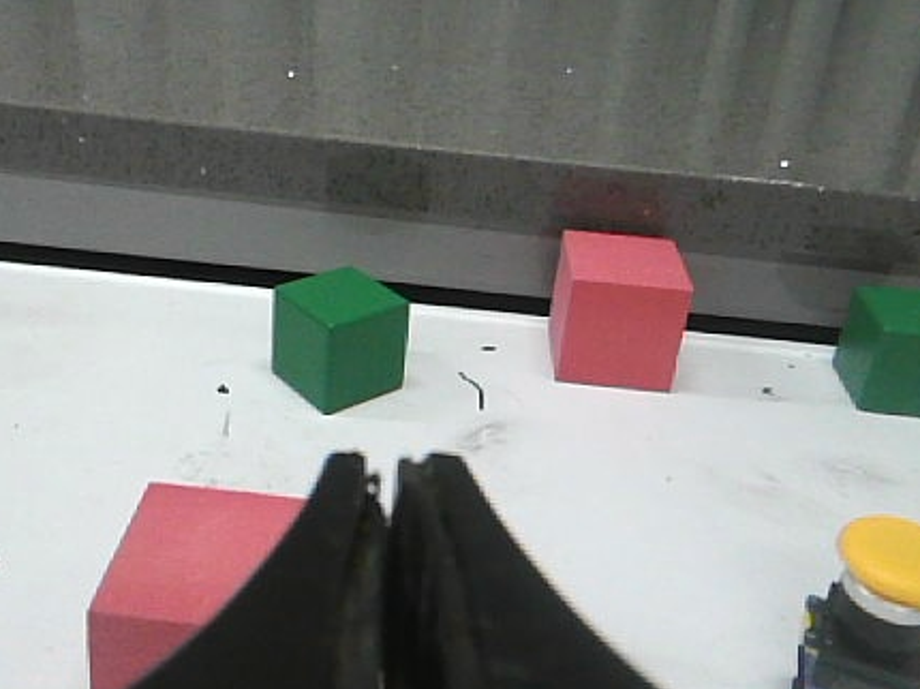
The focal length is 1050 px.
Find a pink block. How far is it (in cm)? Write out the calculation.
Location: (621, 296)
Edge pixels: (613, 386), (628, 237)
Size in the image = sqrt((628 - 613)^2 + (386 - 237)^2) = 150 px
True size ≈ 8.0 cm
Depth = focal length * true size / size in the image = 1050 * 8.0 / 150 = 56.0 cm
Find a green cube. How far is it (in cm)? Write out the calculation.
Location: (341, 326)
Edge pixels: (340, 268), (340, 407)
Size in the image = 407 - 268 = 139 px
True size ≈ 6.9 cm
Depth = focal length * true size / size in the image = 1050 * 6.9 / 139 = 52.1 cm
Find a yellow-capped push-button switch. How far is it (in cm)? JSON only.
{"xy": [897, 557], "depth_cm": 31.9}
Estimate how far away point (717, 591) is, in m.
0.41
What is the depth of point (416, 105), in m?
0.63
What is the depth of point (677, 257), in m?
0.55
